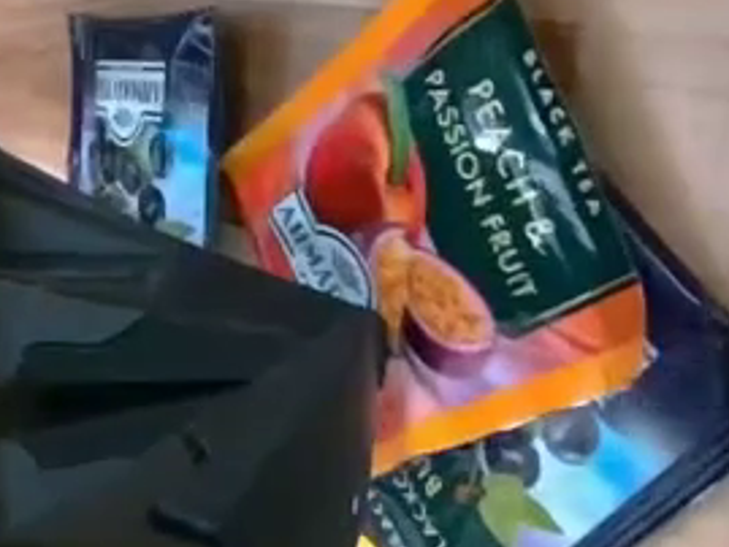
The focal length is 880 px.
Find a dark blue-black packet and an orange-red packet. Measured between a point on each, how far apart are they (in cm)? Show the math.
Dark blue-black packet: pixel (508, 513), depth ≈ 13.4 cm
Orange-red packet: pixel (418, 185), depth ≈ 13.4 cm
Difference in the image plane ≈ 5.2 cm
Depth difference = 13.4 − 13.4 = 0.0 cm
Total distance = √(difference in the image plane² + depth difference²) = √(5.2² + 0.0²) = 5.2 cm
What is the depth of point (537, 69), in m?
0.122
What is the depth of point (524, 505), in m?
0.131
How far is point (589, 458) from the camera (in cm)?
12.4
